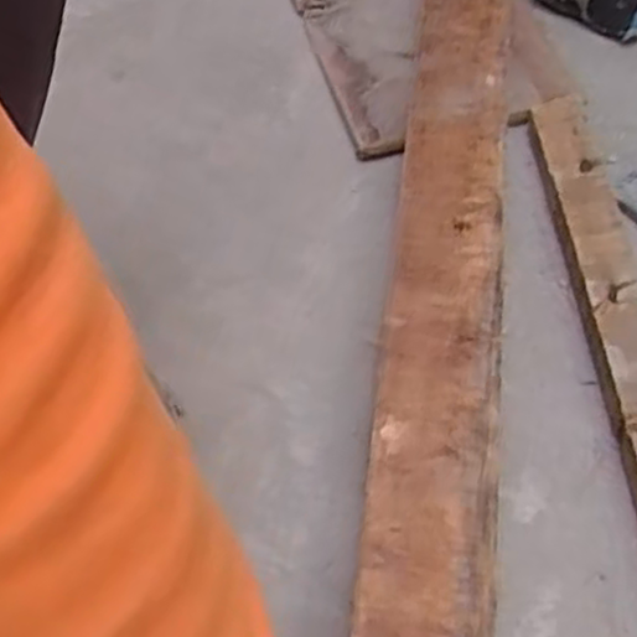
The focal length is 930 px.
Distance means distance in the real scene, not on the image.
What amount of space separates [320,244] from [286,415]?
0.109 meters

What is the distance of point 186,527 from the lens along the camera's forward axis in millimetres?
203

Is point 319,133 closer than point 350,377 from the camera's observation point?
No

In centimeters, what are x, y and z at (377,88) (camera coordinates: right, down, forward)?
(3.7, -14.4, 58.2)

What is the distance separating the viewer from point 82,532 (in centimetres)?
18.5

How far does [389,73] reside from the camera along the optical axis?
59.0 centimetres

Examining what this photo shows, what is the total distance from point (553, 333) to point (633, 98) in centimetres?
19.0

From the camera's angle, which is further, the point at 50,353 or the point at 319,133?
the point at 319,133

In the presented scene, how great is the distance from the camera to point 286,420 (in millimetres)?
473

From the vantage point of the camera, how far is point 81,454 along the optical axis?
18.1cm

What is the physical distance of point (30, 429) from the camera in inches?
6.79

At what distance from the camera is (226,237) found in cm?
54.2

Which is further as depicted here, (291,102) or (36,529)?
(291,102)

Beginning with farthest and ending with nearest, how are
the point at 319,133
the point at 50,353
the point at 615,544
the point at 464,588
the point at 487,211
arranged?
the point at 319,133 → the point at 487,211 → the point at 615,544 → the point at 464,588 → the point at 50,353

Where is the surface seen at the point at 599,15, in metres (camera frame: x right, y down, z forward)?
(0.182, -0.196, 0.606)

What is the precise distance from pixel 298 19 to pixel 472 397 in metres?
0.341

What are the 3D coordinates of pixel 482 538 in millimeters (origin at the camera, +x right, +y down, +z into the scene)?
(64, 86, 370)

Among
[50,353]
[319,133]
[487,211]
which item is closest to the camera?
[50,353]

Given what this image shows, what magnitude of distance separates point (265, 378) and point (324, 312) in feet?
0.166

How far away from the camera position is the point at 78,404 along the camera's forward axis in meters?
0.179

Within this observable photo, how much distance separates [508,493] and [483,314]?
87 millimetres

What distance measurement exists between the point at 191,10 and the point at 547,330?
13.74 inches

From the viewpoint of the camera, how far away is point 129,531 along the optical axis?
0.629ft
